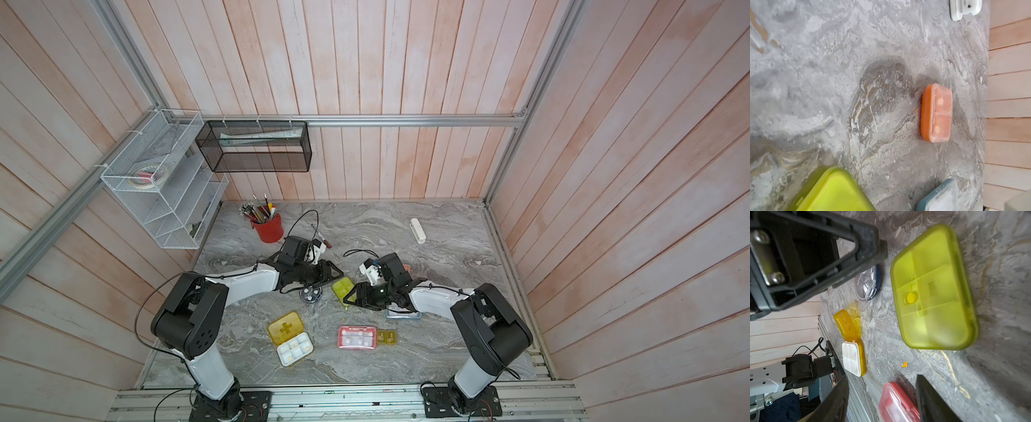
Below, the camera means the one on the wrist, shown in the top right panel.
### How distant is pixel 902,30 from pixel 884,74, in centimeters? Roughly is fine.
6 centimeters

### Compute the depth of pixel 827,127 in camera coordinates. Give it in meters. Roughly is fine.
0.14 meters

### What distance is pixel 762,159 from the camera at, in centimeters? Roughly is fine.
10 centimeters

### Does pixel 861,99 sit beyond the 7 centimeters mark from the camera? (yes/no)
yes

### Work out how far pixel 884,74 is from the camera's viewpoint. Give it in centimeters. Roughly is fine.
20 centimeters

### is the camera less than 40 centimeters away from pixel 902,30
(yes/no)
yes

